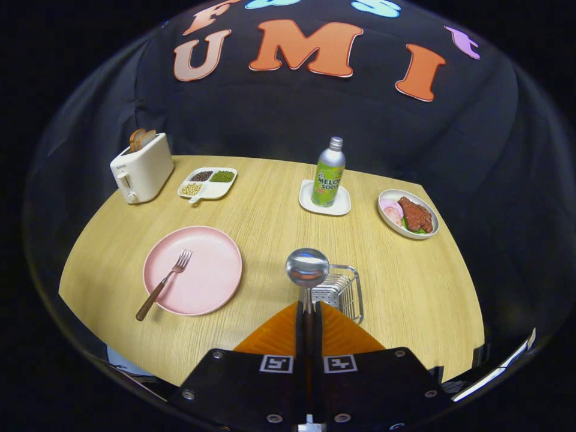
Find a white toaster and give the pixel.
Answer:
(142, 168)

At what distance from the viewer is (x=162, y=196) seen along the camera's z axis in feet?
1.58

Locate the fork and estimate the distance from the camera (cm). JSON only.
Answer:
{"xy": [164, 284], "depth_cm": 27.2}

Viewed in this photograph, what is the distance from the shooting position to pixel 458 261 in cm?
35.2

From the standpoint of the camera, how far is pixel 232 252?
0.35 m

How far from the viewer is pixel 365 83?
444mm

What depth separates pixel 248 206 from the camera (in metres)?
0.47

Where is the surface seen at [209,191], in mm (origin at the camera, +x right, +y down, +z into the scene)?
(-207, -74, 487)

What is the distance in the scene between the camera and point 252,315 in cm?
27.1

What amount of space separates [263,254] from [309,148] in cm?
49.5

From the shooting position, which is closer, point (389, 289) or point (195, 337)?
point (195, 337)

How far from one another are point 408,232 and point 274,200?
1.129 ft

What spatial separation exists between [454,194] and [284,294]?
864mm

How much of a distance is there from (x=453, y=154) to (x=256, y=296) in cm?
84.8

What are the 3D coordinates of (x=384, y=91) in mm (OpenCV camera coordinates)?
(291, -466, 446)

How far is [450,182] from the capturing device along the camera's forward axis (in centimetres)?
61.2

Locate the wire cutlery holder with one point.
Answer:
[344, 291]

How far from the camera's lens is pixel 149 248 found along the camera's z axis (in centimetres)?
35.0

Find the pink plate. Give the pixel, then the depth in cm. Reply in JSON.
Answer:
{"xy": [193, 270], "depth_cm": 32.2}

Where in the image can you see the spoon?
(307, 267)

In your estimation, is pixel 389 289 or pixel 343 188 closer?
pixel 389 289

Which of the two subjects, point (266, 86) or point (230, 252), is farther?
point (266, 86)

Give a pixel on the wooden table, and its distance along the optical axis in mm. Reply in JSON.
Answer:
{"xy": [257, 228], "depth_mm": 420}
